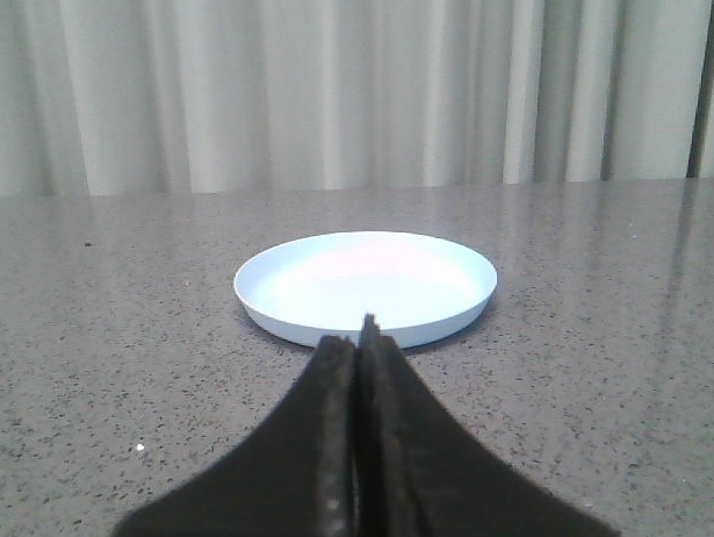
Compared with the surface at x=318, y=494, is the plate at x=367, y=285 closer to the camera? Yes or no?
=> No
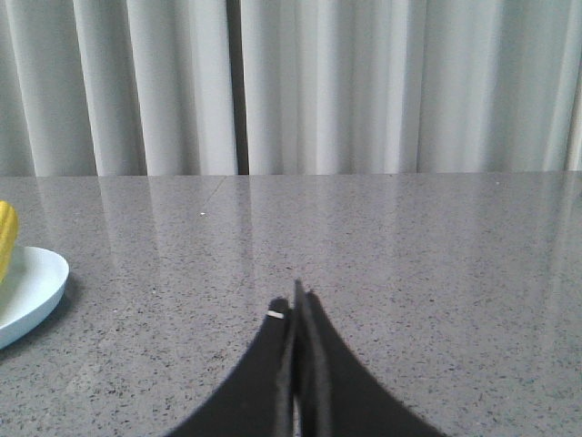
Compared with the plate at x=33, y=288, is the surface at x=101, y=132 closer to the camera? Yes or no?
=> No
